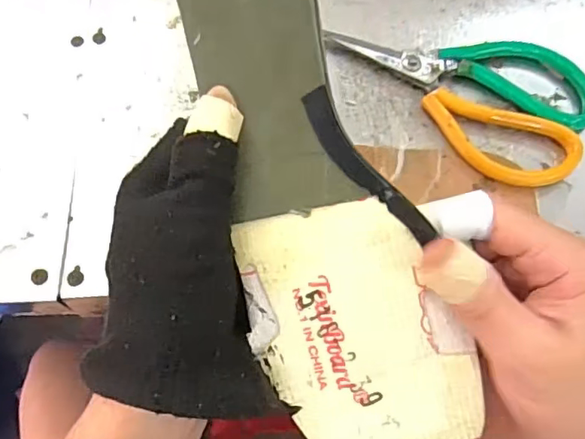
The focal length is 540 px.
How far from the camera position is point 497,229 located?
203mm

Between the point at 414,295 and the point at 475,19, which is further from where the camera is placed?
the point at 475,19

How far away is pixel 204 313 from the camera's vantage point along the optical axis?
187mm

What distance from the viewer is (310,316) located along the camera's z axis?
0.666 ft

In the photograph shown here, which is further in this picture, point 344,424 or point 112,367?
point 344,424

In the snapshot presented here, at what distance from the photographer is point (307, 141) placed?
7.92 inches

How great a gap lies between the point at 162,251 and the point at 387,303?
0.084 meters

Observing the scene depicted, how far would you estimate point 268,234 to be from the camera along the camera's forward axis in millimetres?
200

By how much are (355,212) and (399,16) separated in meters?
0.242

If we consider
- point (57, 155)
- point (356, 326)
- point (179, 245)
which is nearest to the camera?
point (179, 245)

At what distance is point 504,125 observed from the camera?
35.4cm

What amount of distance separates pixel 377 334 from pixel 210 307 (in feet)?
0.208

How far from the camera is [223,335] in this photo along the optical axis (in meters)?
0.191

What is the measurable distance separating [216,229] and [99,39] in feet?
0.868

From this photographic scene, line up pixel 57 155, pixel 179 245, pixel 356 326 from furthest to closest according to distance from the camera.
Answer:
pixel 57 155, pixel 356 326, pixel 179 245

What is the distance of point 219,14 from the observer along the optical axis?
0.199m

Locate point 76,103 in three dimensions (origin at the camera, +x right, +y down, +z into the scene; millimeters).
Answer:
(-148, -80, 370)

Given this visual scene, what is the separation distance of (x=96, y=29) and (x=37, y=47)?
44 mm

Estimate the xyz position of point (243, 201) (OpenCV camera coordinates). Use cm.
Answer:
(-1.8, -0.7, 20.1)

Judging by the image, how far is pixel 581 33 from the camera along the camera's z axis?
0.378 meters

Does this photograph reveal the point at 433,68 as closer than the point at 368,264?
No

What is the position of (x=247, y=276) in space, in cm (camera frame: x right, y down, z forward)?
(-1.7, 2.1, 20.4)
